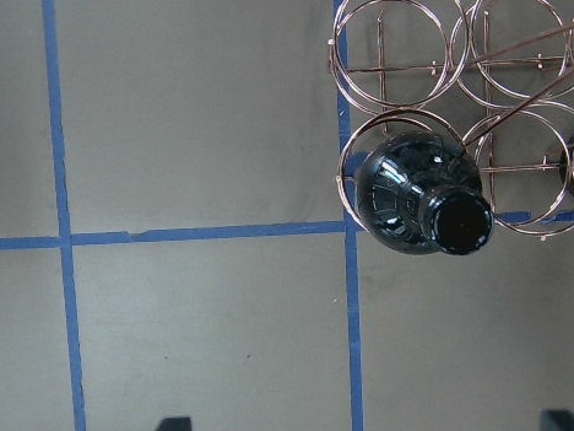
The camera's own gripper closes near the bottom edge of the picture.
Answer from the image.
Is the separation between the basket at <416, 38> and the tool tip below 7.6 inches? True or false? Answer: False
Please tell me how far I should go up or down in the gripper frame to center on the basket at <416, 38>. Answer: Up 6.9 inches
